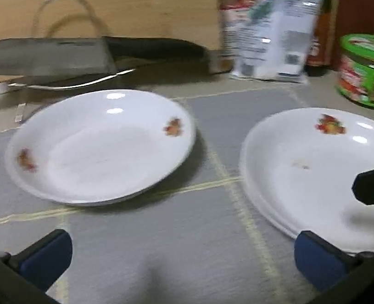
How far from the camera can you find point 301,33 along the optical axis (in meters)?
0.433

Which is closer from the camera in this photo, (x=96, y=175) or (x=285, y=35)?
(x=96, y=175)

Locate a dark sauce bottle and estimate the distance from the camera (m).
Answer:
[323,31], 0.449 m

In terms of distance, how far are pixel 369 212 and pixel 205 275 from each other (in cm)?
15.5

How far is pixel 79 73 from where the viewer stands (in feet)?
1.314

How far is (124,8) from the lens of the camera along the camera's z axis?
395mm

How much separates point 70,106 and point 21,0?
0.505 ft

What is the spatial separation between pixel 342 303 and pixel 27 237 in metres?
0.250

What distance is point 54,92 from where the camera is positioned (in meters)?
0.464

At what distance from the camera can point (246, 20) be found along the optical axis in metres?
0.444

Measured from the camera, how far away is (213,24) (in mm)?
431

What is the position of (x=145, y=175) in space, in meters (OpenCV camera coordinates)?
(-0.037, 0.021, 0.306)

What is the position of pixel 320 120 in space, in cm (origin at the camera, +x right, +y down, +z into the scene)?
(13.7, -3.3, 33.2)

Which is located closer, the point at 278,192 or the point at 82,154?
the point at 278,192

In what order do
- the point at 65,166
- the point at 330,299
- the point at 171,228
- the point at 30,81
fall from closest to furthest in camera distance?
the point at 330,299, the point at 171,228, the point at 65,166, the point at 30,81

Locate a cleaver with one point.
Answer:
(78, 60)

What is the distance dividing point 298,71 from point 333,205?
241mm

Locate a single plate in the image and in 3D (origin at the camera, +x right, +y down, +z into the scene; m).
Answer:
[101, 147], at (-0.088, -0.005, 0.344)

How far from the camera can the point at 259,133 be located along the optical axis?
0.304m

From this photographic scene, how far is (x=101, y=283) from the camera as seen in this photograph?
0.222 meters

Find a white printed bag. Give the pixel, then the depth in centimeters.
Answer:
(280, 32), 43.9 centimeters
